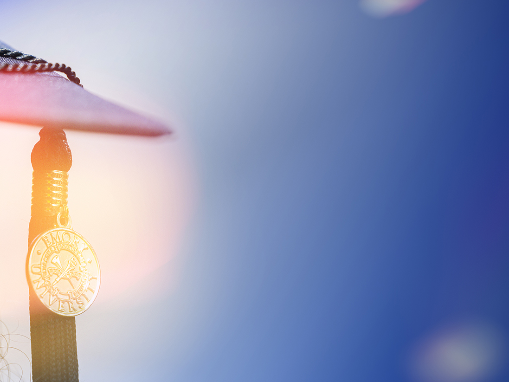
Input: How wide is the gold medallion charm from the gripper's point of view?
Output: Roughly 0.8 inches.
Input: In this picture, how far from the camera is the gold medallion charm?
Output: Estimated at 6.8 inches.
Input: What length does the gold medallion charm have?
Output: Probably 1.2 inches.
